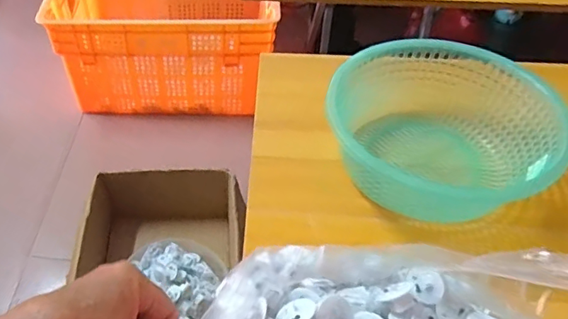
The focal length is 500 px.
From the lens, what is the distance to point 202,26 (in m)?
1.187

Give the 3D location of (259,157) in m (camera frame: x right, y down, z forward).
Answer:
(-0.033, -0.002, 0.619)

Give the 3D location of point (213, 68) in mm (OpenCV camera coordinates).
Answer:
(-186, -232, 1277)

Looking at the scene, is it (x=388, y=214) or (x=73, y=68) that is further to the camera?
(x=73, y=68)

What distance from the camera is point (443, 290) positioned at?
44.9 cm

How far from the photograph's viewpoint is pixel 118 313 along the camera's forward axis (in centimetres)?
27.9

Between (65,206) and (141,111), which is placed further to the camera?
(141,111)

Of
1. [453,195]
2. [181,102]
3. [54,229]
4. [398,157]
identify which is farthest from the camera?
[181,102]

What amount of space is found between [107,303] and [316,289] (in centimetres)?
20.1

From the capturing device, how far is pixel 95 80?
4.245ft

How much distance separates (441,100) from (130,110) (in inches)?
37.07

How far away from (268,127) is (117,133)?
823mm

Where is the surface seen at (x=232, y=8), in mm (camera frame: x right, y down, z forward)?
(-168, -466, 1562)

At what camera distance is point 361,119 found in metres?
0.683

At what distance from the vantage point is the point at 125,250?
110.4cm

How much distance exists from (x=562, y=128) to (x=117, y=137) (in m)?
1.081

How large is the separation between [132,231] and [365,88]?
67.9 cm

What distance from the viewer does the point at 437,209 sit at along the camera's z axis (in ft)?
1.787

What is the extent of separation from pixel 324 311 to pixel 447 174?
29.5 cm

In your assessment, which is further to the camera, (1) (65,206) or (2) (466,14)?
(2) (466,14)

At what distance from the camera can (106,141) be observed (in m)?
1.338

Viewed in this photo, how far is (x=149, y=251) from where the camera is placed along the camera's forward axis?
3.368 ft

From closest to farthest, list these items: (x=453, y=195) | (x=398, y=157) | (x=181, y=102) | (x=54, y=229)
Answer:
(x=453, y=195)
(x=398, y=157)
(x=54, y=229)
(x=181, y=102)
